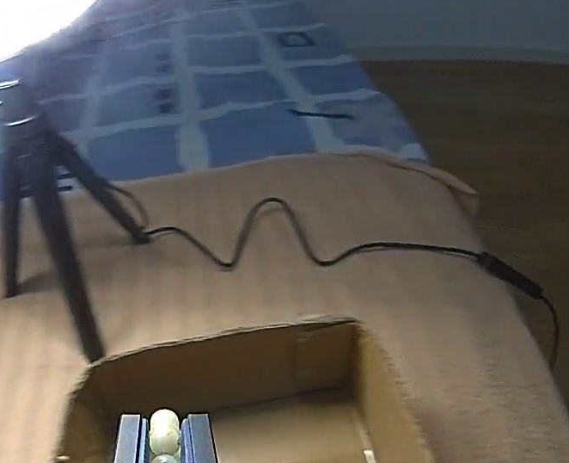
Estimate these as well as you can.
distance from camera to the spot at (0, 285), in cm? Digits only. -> 41.8
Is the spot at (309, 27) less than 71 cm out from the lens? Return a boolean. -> False
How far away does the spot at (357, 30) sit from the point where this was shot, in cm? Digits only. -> 160.5
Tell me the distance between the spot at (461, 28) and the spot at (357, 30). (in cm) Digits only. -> 37.6
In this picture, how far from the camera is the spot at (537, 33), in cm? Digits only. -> 166.1
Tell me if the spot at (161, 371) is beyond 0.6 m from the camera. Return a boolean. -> False
